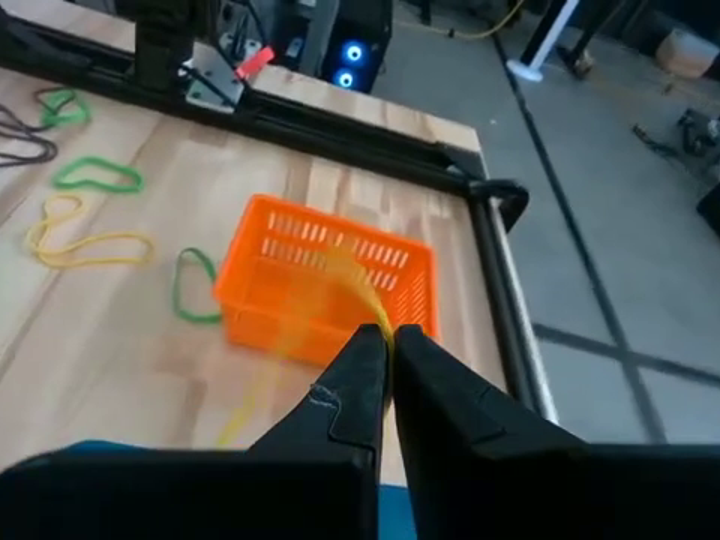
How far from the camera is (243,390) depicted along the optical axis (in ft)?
1.065

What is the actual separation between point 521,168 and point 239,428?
8.257 feet

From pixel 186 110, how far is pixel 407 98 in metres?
2.381

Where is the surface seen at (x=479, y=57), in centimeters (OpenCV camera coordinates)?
(87.7, -156.3, 359.6)

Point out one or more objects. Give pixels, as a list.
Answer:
- yellow rubber band (383, 320)

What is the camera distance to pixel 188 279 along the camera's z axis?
0.373m

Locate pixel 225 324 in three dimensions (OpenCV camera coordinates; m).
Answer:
(-0.091, 0.037, 0.328)

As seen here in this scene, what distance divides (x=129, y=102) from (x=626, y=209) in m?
2.683

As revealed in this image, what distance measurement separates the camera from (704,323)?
2.098m

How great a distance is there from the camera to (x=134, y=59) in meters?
0.480

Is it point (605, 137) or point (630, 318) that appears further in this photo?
point (605, 137)

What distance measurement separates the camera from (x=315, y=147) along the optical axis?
1.766 ft

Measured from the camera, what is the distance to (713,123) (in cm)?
345.5

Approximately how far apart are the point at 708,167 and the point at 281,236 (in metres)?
3.889

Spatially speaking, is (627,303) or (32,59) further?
(627,303)

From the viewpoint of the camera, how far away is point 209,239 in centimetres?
40.8

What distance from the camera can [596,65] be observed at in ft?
14.453

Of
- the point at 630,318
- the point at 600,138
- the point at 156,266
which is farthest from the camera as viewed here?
the point at 600,138
